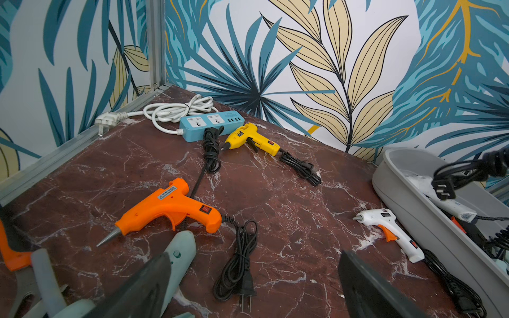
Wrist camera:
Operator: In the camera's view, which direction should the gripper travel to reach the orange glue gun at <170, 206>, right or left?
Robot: left
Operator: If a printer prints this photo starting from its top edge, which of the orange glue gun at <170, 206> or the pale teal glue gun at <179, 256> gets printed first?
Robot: the orange glue gun
